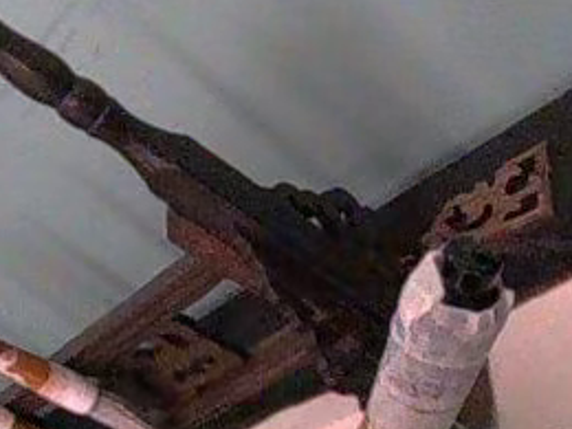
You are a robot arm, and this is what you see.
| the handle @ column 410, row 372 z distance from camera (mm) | 125 |
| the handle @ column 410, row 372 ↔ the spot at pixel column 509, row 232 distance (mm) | 207 |
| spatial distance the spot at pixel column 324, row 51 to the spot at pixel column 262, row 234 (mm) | 126 |
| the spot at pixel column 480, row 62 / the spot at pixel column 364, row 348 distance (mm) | 143 |
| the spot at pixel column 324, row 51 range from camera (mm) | 346 |
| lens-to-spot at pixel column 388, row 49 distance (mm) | 342 |
